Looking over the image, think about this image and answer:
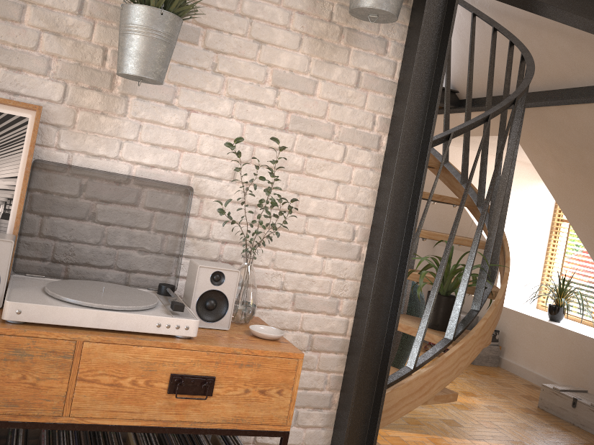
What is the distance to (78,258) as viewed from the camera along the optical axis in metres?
2.03

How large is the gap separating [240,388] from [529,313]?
18.4 ft

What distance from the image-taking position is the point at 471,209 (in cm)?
410

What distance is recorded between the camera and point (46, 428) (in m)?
1.65

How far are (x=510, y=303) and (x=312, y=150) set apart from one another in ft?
18.0

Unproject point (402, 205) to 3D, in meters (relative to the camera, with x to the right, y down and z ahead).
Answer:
(0.40, -0.06, 2.44)

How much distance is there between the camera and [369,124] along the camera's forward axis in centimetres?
239

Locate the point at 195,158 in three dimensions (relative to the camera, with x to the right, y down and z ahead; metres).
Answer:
(-0.35, -0.22, 2.16)

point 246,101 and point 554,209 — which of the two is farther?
point 554,209

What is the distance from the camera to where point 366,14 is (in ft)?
7.07

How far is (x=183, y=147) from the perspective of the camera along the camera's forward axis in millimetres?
2144

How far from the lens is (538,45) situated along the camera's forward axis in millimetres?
4190

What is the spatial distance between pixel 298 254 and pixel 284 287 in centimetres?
13

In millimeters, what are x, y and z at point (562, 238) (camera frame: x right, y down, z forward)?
(2965, 173, 7183)

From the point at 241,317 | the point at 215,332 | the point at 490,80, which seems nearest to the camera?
the point at 215,332

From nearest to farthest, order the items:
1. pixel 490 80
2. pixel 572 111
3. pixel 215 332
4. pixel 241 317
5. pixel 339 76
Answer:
pixel 215 332
pixel 241 317
pixel 339 76
pixel 490 80
pixel 572 111

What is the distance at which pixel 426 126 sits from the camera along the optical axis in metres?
2.42

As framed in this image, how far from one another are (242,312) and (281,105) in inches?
29.1

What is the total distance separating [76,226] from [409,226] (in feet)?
3.93

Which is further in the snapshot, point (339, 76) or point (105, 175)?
point (339, 76)

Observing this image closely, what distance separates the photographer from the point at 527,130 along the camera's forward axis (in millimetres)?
4960

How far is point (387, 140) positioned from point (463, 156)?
72.8 inches

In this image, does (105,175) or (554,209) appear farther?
(554,209)
